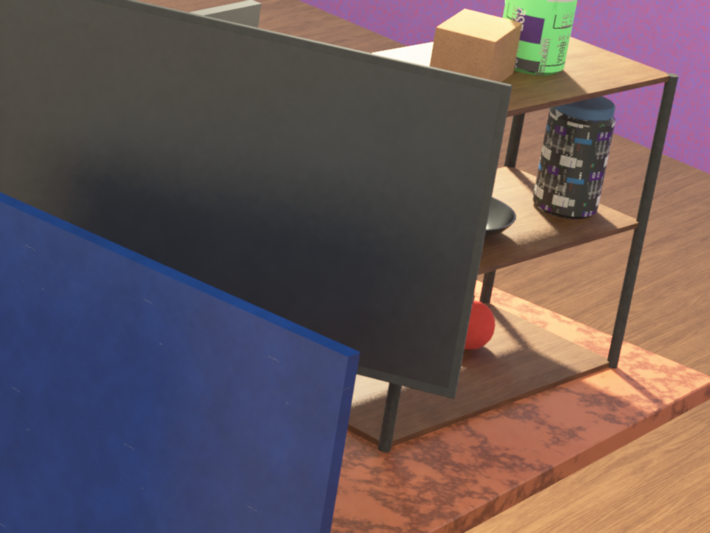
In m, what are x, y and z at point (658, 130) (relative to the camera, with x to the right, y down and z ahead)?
(0.390, -0.174, 3.001)

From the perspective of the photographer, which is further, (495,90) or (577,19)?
(577,19)

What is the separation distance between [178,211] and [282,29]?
447.6 cm

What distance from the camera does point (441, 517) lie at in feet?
8.71

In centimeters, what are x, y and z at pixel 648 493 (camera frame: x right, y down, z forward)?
(57.0, 43.9, 452.4)

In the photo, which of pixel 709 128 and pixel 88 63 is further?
pixel 709 128

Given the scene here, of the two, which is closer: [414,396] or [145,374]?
[145,374]

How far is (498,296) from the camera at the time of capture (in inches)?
130.03

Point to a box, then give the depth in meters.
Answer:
(476, 45), 2.768 meters

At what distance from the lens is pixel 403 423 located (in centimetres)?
285.0

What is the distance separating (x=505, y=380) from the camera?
9.893ft

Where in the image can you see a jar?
(575, 158)

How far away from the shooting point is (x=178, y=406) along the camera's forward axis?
2.48m

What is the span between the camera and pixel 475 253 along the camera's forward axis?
2599 mm

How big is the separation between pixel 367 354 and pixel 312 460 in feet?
1.03

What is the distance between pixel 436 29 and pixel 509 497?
1.840ft

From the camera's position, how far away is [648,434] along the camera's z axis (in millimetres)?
4777

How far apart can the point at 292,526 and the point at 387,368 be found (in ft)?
1.03

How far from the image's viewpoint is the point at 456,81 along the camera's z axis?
253.9 centimetres
